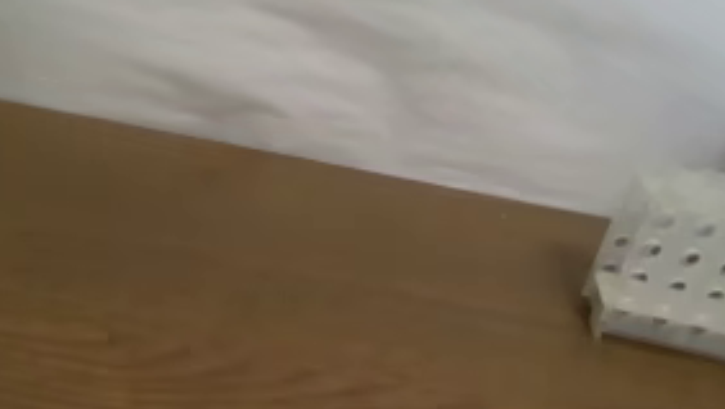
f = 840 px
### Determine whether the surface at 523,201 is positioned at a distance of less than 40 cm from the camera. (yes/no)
No

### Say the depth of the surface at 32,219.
I'd estimate 47.9 cm.

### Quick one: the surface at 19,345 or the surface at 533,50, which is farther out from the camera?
The surface at 533,50 sits farther back.

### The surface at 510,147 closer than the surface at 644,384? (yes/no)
No

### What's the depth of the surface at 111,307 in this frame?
42.2 cm from the camera.

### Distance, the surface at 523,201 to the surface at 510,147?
Somewhere around 4.6 cm.

